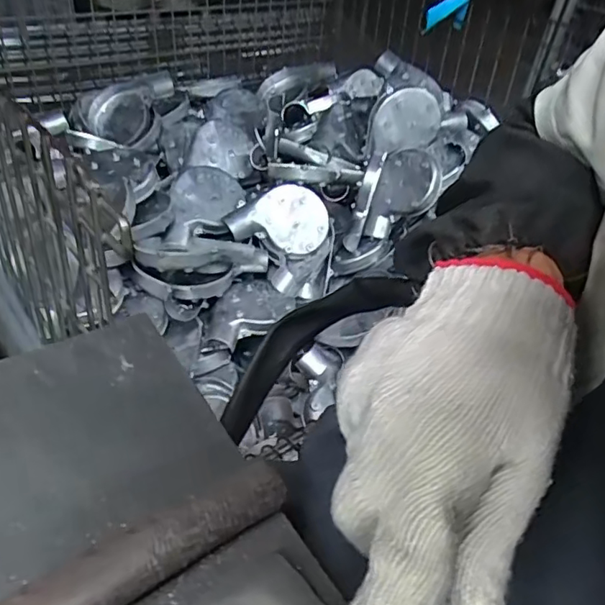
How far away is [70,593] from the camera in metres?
0.262

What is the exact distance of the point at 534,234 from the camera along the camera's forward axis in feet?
0.918

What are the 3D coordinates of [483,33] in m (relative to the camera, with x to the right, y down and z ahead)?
(0.435, -0.649, 1.332)

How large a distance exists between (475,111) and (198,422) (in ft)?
3.823

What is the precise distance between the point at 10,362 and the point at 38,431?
7.4 centimetres

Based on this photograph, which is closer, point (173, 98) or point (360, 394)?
point (360, 394)

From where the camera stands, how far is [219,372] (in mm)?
1056

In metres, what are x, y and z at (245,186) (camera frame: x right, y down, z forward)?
(-0.128, -0.260, 1.229)

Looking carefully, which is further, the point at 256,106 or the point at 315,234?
the point at 256,106

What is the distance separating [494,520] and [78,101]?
4.403 ft

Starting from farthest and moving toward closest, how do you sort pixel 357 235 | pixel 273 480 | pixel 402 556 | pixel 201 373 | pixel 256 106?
pixel 256 106
pixel 357 235
pixel 201 373
pixel 273 480
pixel 402 556

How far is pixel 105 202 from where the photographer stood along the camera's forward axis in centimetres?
38.6

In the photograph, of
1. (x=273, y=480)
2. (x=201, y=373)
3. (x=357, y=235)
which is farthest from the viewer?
(x=357, y=235)

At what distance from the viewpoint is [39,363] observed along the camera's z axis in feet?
1.348

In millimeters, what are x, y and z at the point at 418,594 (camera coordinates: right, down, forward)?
(38, 97, 186)

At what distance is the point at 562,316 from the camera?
247 mm

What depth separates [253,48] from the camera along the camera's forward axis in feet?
5.094

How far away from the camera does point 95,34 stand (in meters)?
1.248

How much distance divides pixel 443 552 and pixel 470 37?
143.4cm

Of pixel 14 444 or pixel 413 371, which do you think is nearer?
pixel 413 371

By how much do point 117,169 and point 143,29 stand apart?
48.2 centimetres

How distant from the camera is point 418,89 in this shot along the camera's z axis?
1179mm

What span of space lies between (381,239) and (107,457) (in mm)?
906
